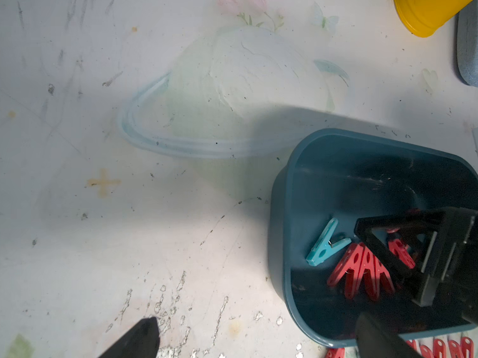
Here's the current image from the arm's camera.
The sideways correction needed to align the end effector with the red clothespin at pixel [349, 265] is 9.9 cm right.
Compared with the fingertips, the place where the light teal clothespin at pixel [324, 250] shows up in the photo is higher.
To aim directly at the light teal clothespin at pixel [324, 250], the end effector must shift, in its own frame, down.
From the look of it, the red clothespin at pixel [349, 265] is 22.9 cm from the camera.
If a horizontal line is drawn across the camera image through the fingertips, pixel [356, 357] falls below it.
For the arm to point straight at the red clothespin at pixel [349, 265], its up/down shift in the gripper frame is 7.8 cm down.
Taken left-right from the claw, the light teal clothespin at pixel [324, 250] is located 7.1 cm right.
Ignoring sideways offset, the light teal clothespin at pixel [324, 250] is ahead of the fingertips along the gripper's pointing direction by 11.7 cm.
